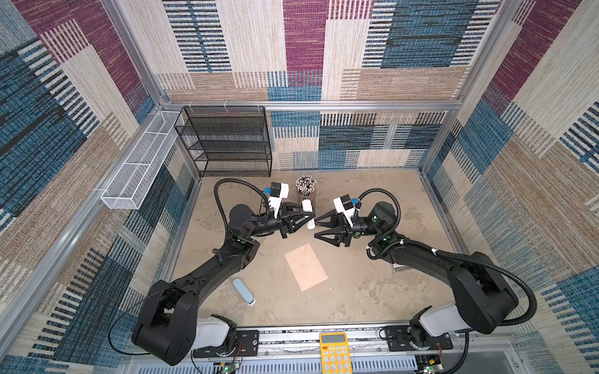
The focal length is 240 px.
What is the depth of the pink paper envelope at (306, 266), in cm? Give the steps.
Opposite edges: (293, 273), (318, 260)
True span ≈ 10.9 cm
Span in pixels = √((318 − 293)² + (273 − 260)²) = 28 px
Distance = focal length × true span ÷ span in pixels = 240 × 10.9 ÷ 28 = 93.4 cm
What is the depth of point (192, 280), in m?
0.48
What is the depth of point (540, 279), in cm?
66.4
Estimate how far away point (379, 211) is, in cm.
62.8
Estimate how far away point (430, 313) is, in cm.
61.9
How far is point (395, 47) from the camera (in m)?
0.81
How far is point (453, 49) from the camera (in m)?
0.82
